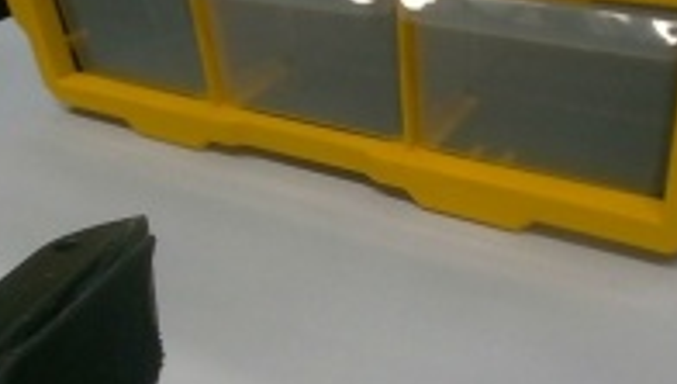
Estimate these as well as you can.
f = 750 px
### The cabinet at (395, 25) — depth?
Its depth is about 32.8cm.

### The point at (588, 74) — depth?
Its depth is about 29.2cm.

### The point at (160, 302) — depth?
Its depth is about 32.5cm.

